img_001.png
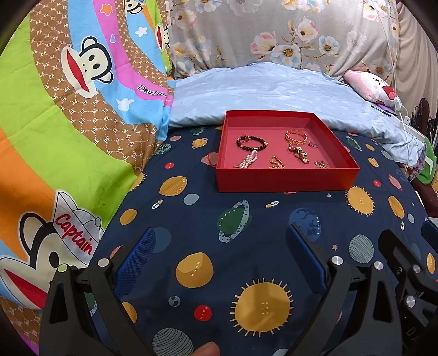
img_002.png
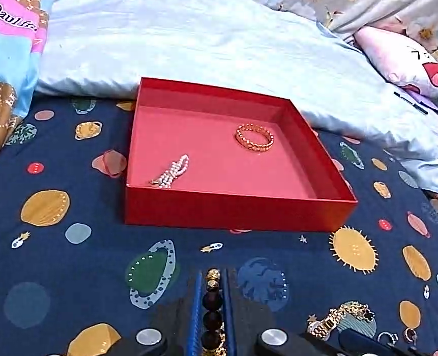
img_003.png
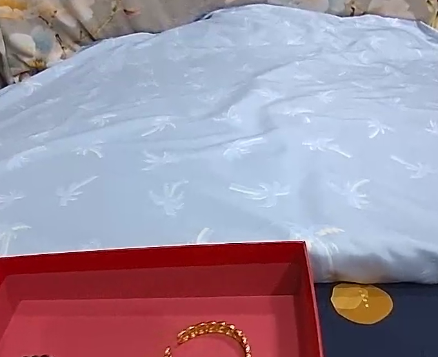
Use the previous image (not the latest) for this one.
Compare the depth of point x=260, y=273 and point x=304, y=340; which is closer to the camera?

Point x=304, y=340.

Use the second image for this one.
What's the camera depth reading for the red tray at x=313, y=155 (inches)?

Approximately 16.3 inches.

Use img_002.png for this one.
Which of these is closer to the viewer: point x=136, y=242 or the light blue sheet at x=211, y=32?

Point x=136, y=242.

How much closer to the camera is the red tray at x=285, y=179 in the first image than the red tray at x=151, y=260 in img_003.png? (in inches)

1.4 inches.

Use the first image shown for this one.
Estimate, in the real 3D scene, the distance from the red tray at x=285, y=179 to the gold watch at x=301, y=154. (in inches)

Approximately 4.3 inches.

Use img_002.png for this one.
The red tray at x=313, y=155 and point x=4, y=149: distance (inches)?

Approximately 16.0 inches.

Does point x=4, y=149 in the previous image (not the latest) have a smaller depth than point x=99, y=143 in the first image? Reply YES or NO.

NO.

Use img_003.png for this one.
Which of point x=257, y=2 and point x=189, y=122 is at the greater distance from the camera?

Point x=257, y=2.

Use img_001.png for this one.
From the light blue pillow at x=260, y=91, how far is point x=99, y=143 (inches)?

Approximately 22.8 inches.

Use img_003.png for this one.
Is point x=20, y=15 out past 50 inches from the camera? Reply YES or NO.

NO.

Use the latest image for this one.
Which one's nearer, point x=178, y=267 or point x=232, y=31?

Point x=178, y=267.

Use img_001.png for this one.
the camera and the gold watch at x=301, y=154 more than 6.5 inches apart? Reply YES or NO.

YES.

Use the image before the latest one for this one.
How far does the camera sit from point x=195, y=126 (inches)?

Approximately 17.6 inches.

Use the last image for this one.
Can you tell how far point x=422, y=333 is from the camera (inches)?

Approximately 9.4 inches.

